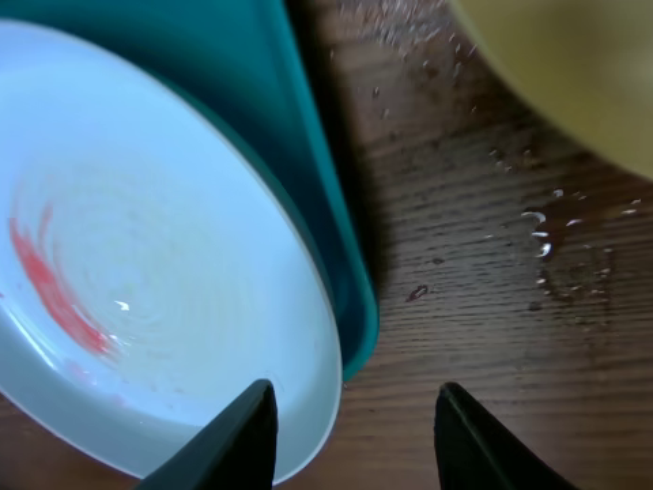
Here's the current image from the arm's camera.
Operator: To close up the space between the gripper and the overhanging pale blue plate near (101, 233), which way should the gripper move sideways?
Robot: left
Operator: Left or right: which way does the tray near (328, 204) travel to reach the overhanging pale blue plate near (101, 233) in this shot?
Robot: left
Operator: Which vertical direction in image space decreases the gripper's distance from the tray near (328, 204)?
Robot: up
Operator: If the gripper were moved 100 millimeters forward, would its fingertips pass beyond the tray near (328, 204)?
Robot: yes
